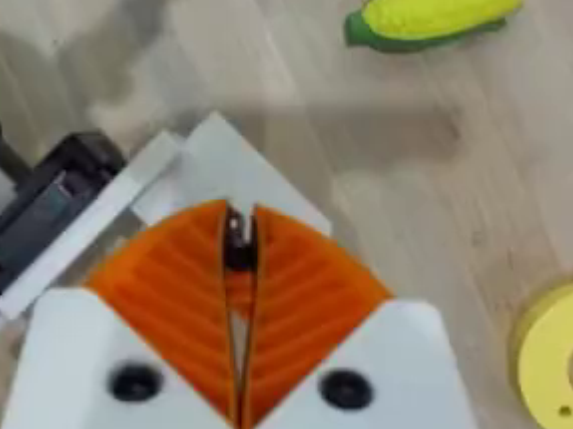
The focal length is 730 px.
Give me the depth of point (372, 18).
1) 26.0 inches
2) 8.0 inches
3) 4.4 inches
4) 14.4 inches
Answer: 4) 14.4 inches
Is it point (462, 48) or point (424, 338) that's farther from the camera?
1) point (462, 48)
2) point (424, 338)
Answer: 1) point (462, 48)
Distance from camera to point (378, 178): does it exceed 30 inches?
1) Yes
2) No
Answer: 2) No
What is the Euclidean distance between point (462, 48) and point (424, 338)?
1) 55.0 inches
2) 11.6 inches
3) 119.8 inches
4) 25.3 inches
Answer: 2) 11.6 inches
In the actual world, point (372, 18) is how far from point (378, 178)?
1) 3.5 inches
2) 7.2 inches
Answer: 1) 3.5 inches
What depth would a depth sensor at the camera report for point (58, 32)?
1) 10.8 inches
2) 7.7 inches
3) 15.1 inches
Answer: 3) 15.1 inches
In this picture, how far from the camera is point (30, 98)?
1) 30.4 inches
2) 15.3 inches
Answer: 2) 15.3 inches
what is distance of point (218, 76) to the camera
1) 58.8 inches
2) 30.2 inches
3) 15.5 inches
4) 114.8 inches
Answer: 3) 15.5 inches
